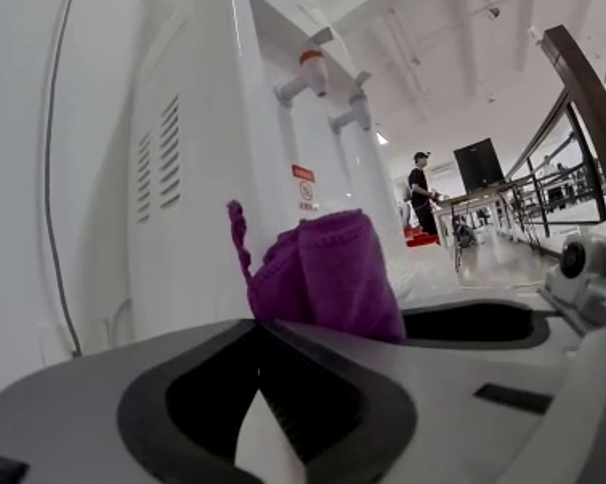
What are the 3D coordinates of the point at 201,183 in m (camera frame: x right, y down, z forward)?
(-0.077, -0.043, 0.168)

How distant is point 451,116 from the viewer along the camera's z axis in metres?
5.55

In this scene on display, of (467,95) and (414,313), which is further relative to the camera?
(467,95)

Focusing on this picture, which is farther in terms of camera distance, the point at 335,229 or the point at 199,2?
the point at 199,2

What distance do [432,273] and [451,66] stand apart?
208.85 inches

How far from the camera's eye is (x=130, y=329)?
0.28 metres

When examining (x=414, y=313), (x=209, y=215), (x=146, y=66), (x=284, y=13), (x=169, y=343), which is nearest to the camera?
(x=169, y=343)

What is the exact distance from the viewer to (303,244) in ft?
0.31

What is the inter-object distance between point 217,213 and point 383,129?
6988mm

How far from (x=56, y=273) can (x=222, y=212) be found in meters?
0.25

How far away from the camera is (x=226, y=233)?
5.90 inches

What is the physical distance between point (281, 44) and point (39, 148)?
0.36 metres

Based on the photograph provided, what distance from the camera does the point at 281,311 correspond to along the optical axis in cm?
10.5

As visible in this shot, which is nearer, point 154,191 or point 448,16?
point 154,191

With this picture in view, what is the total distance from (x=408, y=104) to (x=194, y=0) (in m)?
6.27

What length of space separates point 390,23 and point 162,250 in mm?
4256

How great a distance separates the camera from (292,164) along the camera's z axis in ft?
0.70

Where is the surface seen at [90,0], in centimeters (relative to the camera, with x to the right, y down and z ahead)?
(-39.9, -45.9, 20.4)

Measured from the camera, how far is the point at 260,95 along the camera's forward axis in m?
0.15

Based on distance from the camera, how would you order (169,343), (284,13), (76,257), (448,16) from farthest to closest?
(448,16), (76,257), (284,13), (169,343)

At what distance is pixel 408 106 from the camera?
5.12 metres

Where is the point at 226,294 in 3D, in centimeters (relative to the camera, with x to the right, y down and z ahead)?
(-4.8, 3.5, 15.2)

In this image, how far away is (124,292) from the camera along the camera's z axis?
0.28 m
